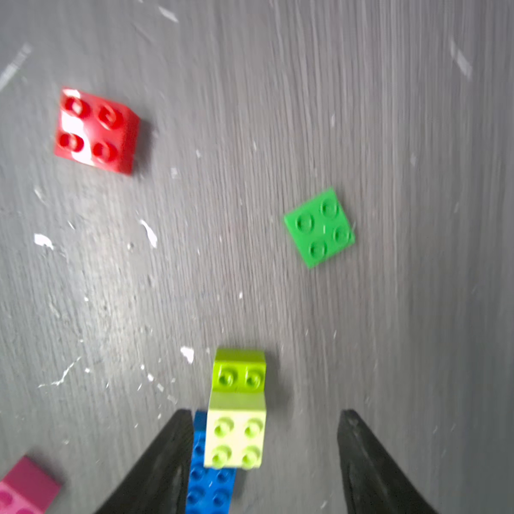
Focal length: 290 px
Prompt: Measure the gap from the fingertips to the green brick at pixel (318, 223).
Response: That's about 9.9 centimeters.

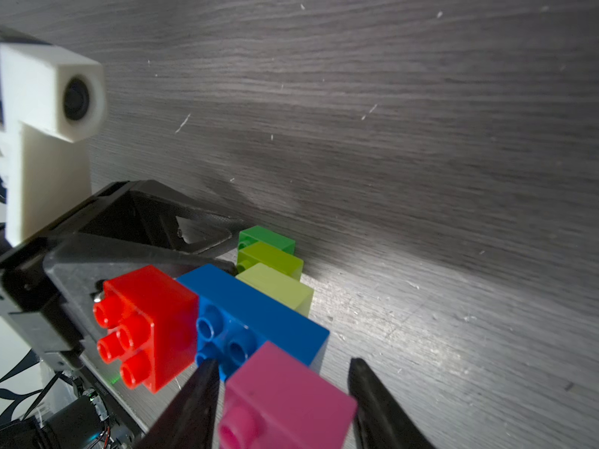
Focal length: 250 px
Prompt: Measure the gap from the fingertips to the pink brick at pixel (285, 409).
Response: That's about 3.1 centimeters.

